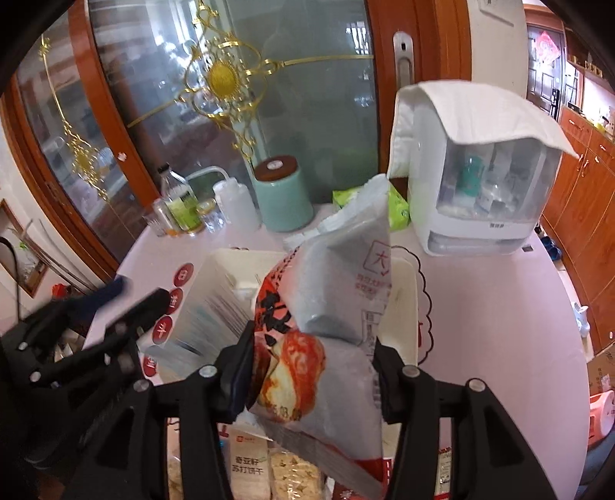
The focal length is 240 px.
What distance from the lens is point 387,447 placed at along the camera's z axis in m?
0.19

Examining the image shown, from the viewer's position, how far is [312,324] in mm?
73

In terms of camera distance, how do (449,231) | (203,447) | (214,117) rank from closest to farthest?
(203,447) → (449,231) → (214,117)

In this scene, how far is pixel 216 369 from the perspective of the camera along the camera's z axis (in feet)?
0.25

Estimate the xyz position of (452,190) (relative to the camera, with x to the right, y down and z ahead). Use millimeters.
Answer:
(219, -114, 297)

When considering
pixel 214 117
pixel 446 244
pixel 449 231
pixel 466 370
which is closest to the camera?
pixel 466 370

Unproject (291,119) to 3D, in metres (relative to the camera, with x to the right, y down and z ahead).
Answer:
(-0.035, -0.304, 0.425)

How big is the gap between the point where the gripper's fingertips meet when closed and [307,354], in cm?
6.0

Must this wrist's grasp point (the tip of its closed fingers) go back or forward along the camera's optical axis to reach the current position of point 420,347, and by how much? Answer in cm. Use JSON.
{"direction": "forward", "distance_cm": 17.4}

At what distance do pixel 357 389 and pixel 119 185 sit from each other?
1736 mm

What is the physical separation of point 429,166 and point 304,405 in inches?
13.45

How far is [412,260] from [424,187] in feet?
0.45

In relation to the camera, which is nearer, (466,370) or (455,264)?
(466,370)

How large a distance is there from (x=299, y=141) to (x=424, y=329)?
44.3 centimetres

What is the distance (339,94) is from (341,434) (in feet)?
1.65

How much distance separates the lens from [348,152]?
1.573 ft

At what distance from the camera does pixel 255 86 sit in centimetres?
36.2

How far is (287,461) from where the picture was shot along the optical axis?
210mm

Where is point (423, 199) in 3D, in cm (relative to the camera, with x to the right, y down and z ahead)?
(18.6, -10.5, 33.9)

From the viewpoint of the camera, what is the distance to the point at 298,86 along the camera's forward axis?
36.4 cm

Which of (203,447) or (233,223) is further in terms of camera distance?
(233,223)

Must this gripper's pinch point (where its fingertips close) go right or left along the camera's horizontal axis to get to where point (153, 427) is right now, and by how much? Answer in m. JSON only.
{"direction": "left", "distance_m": 0.048}

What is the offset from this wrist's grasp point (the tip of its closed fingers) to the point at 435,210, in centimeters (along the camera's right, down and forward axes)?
(18.9, -11.7, 17.9)

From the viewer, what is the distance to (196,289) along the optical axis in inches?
13.23

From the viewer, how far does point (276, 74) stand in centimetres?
34.3

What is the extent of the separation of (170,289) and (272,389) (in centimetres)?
48.4

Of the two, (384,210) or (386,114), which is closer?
(384,210)
